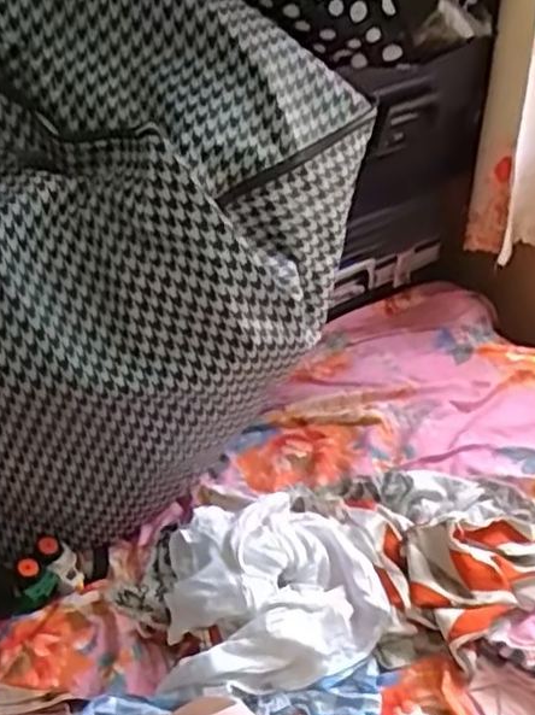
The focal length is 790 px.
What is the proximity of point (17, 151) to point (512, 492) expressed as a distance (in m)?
0.85

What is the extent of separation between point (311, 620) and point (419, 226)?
0.95 meters

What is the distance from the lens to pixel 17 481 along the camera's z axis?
1.07m

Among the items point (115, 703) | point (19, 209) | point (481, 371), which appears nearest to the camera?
point (115, 703)

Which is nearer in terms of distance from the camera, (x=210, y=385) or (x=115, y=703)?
(x=115, y=703)

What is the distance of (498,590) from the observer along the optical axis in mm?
1048

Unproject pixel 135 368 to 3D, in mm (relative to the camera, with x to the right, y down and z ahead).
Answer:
(-166, 19, 1001)

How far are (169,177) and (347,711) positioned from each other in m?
0.68

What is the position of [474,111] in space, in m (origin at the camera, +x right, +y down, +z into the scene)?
(0.364, -0.416, 1.590)

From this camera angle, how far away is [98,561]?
1.16 meters

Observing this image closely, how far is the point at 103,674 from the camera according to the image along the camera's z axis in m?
1.00

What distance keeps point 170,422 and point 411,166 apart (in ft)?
2.66

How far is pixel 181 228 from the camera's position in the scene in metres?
0.98

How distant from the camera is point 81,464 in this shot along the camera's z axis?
1.07 m

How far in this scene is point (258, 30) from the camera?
3.598 ft

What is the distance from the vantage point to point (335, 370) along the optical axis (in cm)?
155.5

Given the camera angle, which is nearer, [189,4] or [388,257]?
[189,4]

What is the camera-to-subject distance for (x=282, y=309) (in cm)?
105.1

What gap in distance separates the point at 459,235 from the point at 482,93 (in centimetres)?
27.9

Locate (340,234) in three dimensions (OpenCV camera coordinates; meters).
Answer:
(0.094, -0.152, 1.135)

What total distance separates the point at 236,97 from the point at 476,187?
2.338 feet

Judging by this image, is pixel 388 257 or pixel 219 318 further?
pixel 388 257

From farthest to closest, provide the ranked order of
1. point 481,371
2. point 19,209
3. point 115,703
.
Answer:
point 481,371 → point 19,209 → point 115,703
